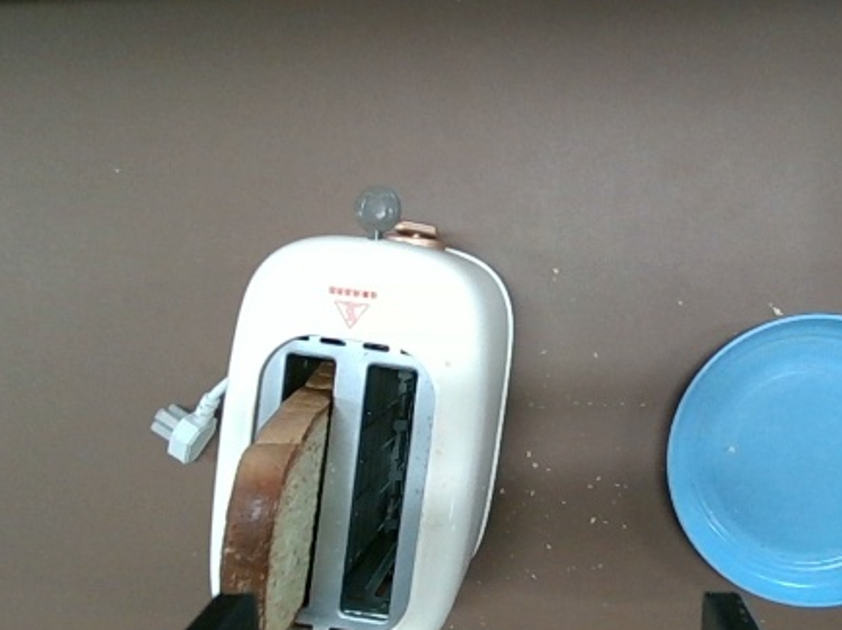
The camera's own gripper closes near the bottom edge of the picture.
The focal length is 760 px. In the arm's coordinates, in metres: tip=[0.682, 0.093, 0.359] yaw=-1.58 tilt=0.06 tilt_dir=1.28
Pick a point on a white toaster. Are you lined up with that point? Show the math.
White toaster: pixel (409, 315)
Where the gripper would land: (545, 374)
Error right in the image ≈ -0.058 m
Error up in the image ≈ 0.052 m
Image right, in the arm's axes = (cos(yaw), sin(yaw)) = (cos(-1.58), sin(-1.58)) = (-0.009, -1.000)
Image up, in the arm's axes = (-sin(yaw), cos(yaw)) = (1.000, -0.009)
Move = error right * image right + error up * image up = -0.058 * (-0.009, -1.000) + 0.052 * (1.000, -0.009) = (0.053, 0.058) m
Target = tip + move = (0.682, 0.093) + (0.053, 0.058) = (0.735, 0.151) m
Length of the move = sqrt(0.053^2 + 0.058^2) = 0.079 m
Lined up (within 0.02 m)? 0.079 >= 0.02, so no
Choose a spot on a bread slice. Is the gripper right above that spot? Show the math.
Bread slice: pixel (275, 500)
Where the gripper would land: (545, 374)
Error right in the image ≈ -0.100 m
Error up in the image ≈ -0.017 m
Image right, in the arm's axes = (cos(yaw), sin(yaw)) = (cos(-1.58), sin(-1.58)) = (-0.009, -1.000)
Image up, in the arm's axes = (-sin(yaw), cos(yaw)) = (1.000, -0.009)
Move = error right * image right + error up * image up = -0.100 * (-0.009, -1.000) + (-0.017) * (1.000, -0.009) = (-0.016, 0.100) m
Target = tip + move = (0.682, 0.093) + (-0.016, 0.100) = (0.666, 0.193) m
Length of the move = sqrt((-0.016)^2 + 0.100^2) = 0.101 m
Lined up (within 0.02 m)? 0.101 >= 0.02, so no
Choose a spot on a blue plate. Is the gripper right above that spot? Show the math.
Blue plate: pixel (819, 455)
Where the gripper would land: (545, 374)
Error right in the image ≈ 0.188 m
Error up in the image ≈ -0.058 m
Image right, in the arm's axes = (cos(yaw), sin(yaw)) = (cos(-1.58), sin(-1.58)) = (-0.009, -1.000)
Image up, in the arm's axes = (-sin(yaw), cos(yaw)) = (1.000, -0.009)
Move = error right * image right + error up * image up = 0.188 * (-0.009, -1.000) + (-0.058) * (1.000, -0.009) = (-0.060, -0.187) m
Target = tip + move = (0.682, 0.093) + (-0.060, -0.187) = (0.622, -0.094) m
Length of the move = sqrt((-0.060)^2 + (-0.187)^2) = 0.196 m
Lined up (within 0.02 m)? 0.196 >= 0.02, so no
